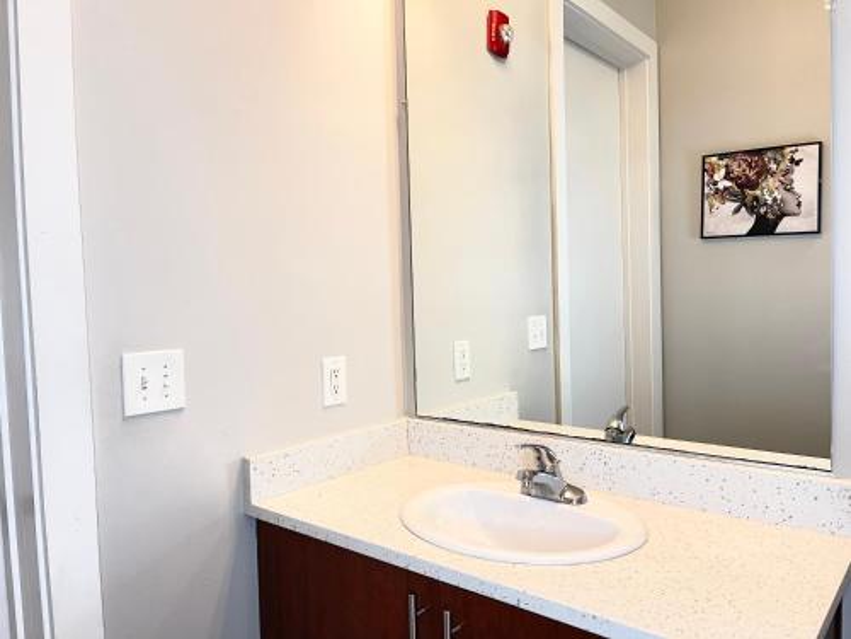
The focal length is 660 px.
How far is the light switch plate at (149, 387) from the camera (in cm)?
113.4
